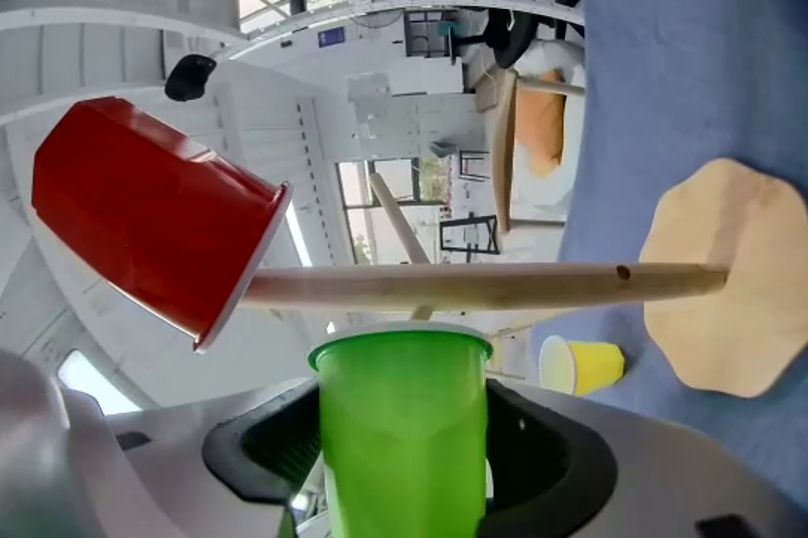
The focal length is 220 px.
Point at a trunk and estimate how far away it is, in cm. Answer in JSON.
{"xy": [506, 282], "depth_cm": 8.4}
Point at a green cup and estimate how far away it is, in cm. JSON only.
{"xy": [401, 467], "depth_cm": 6.5}
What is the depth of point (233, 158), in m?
1.911
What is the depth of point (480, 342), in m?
0.091
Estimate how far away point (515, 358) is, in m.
2.060
